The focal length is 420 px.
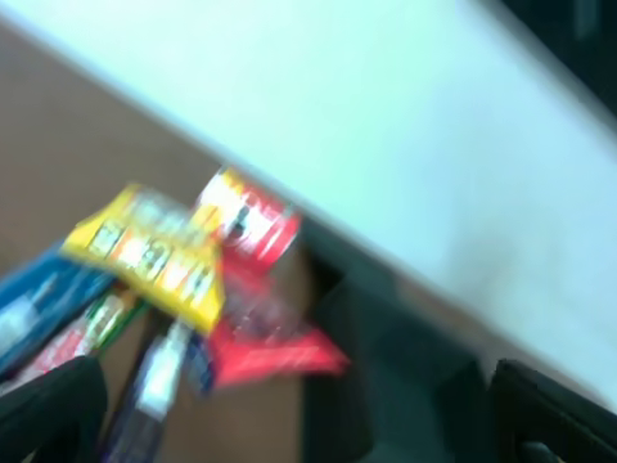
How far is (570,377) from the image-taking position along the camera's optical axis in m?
0.956

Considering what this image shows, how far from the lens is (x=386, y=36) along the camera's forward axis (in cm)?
55.3

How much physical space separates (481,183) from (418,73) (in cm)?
21.2

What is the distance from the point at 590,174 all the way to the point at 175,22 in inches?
26.03

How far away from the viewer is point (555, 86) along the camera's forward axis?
1.957 ft

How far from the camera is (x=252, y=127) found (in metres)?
0.613

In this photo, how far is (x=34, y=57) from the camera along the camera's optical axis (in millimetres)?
485

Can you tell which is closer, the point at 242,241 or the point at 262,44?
the point at 242,241

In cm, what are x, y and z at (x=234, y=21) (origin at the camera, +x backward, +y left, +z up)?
(-53.2, 9.6, 27.1)

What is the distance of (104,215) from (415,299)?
20.97 inches

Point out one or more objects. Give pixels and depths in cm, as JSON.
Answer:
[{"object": "yellow packet", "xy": [148, 251], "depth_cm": 30.0}]

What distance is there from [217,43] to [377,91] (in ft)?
0.745

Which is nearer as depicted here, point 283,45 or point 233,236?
point 233,236

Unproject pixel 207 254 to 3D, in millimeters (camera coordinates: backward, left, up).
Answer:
(-352, 86, -19)

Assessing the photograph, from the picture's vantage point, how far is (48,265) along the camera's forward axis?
0.838ft

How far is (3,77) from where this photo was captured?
1.382 feet

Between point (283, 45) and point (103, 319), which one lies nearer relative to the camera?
point (103, 319)

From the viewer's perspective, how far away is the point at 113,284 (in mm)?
304
